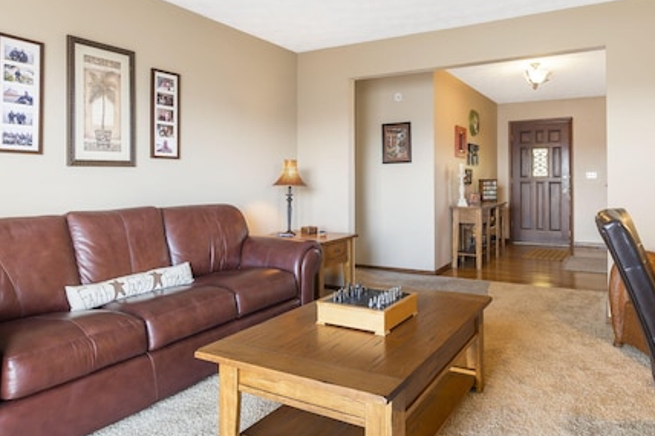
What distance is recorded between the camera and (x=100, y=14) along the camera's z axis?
9.64 ft

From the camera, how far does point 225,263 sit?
3225mm

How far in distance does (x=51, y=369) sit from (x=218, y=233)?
1482mm

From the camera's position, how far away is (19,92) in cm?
263

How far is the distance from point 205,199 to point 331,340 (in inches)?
90.4

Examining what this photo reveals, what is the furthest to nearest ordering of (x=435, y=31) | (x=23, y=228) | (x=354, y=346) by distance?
(x=435, y=31) > (x=23, y=228) > (x=354, y=346)

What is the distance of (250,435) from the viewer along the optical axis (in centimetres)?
174

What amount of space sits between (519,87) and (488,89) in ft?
1.36

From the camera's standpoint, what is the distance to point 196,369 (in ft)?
7.87

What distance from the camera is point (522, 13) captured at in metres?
3.15

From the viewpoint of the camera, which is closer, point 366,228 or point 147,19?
point 147,19

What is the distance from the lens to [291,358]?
1565mm

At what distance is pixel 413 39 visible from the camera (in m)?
3.77

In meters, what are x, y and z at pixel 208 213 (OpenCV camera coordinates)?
(-0.81, -0.04, 3.27)

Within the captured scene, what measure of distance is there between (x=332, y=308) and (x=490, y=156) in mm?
5705

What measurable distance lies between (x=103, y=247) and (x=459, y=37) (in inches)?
118

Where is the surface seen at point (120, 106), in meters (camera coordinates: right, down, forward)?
(-1.34, -0.75, 3.09)

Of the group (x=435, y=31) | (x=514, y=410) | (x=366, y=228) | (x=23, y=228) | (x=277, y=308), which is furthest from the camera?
(x=366, y=228)

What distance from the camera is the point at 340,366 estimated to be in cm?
149

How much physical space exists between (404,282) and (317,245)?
5.32 ft

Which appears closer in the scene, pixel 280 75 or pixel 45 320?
pixel 45 320

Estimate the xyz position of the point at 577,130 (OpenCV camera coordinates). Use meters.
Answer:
(3.89, -1.35, 6.35)

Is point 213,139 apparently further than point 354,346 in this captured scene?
Yes
